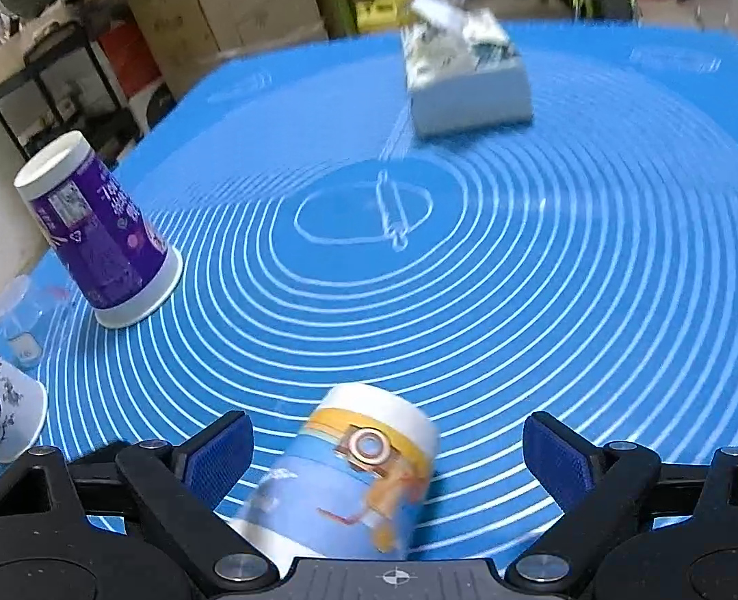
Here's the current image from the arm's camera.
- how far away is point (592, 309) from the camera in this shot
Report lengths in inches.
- 9.4 inches
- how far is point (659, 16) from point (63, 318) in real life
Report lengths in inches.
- 77.4 inches
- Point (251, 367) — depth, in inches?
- 10.8 inches
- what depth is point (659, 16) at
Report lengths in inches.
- 56.0 inches
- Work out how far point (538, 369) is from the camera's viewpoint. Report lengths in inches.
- 8.9 inches
